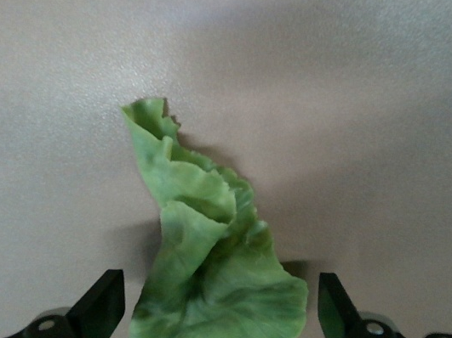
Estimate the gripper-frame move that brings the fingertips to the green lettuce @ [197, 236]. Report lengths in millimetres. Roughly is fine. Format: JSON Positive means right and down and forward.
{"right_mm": -7, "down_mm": -37, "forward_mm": -32}
